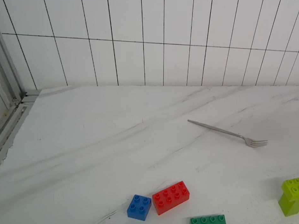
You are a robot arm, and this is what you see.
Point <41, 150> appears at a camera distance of 51.2 cm.
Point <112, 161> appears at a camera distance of 48.4 cm.
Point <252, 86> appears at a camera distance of 68.2 cm.
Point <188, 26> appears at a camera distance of 62.0 cm.
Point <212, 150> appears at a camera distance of 48.9 cm.
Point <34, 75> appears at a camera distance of 72.0 cm.
